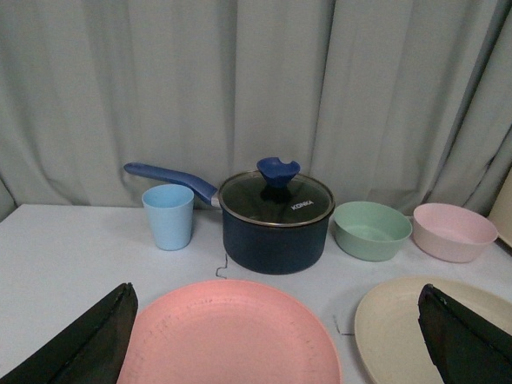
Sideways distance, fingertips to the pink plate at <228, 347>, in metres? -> 0.020 metres to the left
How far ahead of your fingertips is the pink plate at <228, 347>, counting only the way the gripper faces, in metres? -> about 0.184 metres
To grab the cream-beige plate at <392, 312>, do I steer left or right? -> right
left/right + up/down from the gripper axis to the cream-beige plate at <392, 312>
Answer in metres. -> 0.183 metres to the right, 0.252 metres down
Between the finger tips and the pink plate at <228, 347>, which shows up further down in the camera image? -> the pink plate at <228, 347>
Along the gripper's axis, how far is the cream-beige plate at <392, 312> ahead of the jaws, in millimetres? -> about 233 millimetres
